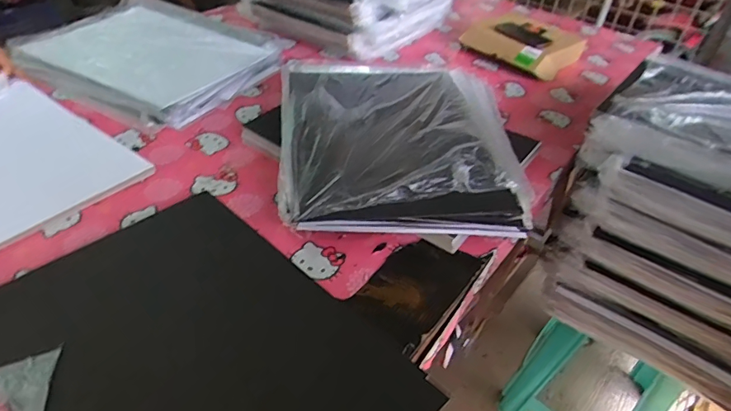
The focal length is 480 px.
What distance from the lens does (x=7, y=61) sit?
1118mm

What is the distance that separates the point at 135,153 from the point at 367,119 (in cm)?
47.4

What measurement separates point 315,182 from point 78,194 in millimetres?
434

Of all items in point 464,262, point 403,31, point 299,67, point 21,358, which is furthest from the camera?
point 403,31

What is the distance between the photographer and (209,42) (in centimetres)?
131.4

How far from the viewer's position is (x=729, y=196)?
886 millimetres

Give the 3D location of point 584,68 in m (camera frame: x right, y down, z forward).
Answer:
(0.699, -0.436, 1.537)

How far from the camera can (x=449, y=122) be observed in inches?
38.19

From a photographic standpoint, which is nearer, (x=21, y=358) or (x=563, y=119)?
(x=21, y=358)

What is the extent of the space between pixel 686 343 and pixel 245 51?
1.268 meters

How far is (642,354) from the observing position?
1.047m

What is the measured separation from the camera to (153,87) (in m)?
1.161

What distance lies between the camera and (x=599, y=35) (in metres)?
1.798

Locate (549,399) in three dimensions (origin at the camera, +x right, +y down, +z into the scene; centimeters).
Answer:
(66.2, 69.8, 173.7)

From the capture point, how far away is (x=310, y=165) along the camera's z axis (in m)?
0.863

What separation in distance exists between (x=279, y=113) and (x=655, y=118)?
2.547ft

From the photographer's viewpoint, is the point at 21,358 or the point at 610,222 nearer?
the point at 21,358

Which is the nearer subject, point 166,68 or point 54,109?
point 54,109

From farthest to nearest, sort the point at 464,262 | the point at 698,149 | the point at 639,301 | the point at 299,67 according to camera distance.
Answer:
the point at 299,67 > the point at 639,301 > the point at 698,149 > the point at 464,262

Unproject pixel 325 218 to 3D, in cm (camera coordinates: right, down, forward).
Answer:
(-6.6, 2.1, 79.4)

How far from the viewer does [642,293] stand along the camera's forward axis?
102.0 centimetres

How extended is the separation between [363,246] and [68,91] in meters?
0.867

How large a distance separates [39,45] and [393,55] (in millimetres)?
948
